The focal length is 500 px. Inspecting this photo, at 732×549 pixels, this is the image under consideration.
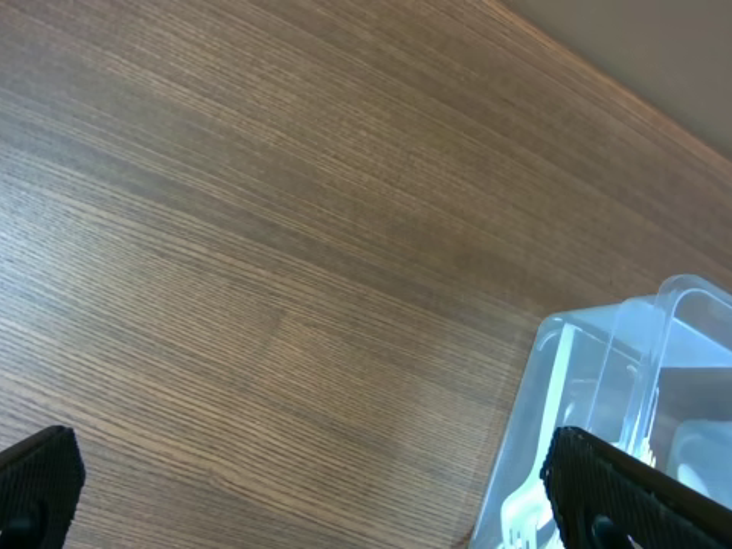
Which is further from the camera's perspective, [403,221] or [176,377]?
[403,221]

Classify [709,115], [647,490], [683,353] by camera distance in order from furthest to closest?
[709,115] → [683,353] → [647,490]

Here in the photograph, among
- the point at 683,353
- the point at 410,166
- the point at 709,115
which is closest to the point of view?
the point at 410,166

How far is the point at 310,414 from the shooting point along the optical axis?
278 millimetres

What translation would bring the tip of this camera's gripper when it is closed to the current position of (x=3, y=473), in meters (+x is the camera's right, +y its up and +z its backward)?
(-0.044, 0.004, 0.027)

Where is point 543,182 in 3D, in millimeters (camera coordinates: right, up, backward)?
(126, 66, -366)

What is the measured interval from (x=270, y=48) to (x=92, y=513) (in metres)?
0.277

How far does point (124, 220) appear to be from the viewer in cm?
25.4

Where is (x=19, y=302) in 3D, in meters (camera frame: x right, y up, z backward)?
(-0.172, -0.014, -0.229)

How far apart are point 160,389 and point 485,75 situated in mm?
299

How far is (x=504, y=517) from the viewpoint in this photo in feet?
1.033

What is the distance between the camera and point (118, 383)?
0.241m

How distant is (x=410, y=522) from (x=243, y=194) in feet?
0.704

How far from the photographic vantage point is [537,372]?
340 millimetres

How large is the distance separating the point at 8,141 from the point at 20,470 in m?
0.233

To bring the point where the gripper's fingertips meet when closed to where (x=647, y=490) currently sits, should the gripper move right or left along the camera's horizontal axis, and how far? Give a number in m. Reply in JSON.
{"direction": "right", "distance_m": 0.049}

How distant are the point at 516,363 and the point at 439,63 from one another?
21.0 cm

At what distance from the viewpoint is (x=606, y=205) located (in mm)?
386

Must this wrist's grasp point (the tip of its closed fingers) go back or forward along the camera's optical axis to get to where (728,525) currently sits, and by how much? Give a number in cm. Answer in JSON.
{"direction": "back", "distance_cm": 3.1}

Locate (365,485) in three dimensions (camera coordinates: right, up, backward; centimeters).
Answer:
(-0.1, -12.1, -28.4)

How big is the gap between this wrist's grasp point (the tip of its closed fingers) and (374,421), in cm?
20.4

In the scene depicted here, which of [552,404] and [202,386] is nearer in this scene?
[202,386]

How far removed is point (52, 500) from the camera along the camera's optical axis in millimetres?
81

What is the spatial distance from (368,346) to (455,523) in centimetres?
11.9

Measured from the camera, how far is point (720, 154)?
17.41 inches

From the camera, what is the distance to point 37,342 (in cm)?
23.0

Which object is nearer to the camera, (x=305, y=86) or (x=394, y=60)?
(x=305, y=86)
